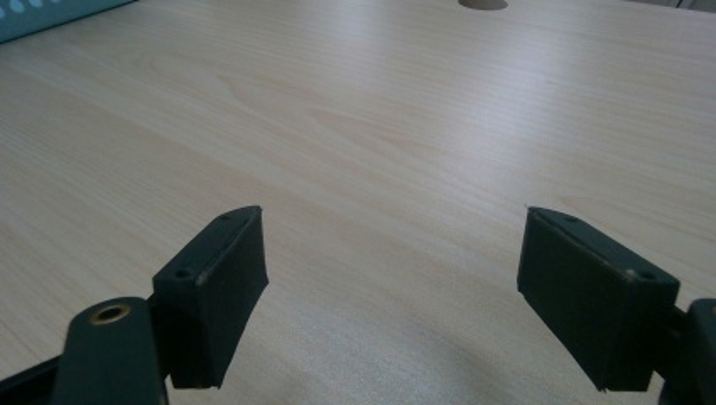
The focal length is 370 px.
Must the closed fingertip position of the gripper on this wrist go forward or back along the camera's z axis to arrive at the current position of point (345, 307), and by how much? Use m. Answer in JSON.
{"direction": "forward", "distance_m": 0.020}

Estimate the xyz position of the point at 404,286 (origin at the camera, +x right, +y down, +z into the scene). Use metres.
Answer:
(0.018, 0.031, 0.139)

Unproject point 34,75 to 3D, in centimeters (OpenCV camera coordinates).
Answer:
(-23.3, -9.3, 26.4)

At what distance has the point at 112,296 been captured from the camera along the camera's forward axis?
0.14m

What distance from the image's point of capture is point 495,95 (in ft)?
0.79

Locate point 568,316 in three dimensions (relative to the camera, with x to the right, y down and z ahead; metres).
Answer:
(0.047, 0.025, 0.081)

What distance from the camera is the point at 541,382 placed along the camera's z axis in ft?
0.37

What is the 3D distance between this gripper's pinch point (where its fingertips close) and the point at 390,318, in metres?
0.04

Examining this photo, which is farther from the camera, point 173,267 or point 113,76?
point 113,76

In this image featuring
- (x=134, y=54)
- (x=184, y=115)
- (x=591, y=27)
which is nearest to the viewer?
(x=184, y=115)

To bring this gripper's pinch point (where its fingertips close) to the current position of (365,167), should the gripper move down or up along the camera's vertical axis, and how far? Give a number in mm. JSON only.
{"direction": "up", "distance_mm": 24}

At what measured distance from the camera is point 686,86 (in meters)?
0.25

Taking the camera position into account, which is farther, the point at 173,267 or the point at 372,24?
the point at 372,24

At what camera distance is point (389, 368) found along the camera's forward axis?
118mm

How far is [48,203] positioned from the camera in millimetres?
171

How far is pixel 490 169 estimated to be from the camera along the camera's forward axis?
18.6 cm

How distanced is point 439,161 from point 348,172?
4.8 centimetres

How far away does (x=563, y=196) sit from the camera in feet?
0.56

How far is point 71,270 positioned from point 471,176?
179mm

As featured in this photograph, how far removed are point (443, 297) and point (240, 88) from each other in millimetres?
193

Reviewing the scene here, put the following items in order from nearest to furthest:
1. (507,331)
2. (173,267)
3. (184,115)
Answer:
(173,267) → (507,331) → (184,115)

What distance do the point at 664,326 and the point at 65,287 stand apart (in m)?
0.18

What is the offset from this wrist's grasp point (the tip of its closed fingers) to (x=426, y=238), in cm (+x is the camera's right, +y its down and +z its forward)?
(2.0, 0.9, 4.3)

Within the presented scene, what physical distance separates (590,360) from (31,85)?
1.135 feet

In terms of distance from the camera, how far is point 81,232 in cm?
15.9

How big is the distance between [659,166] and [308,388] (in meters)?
0.20

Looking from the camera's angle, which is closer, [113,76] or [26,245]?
[26,245]
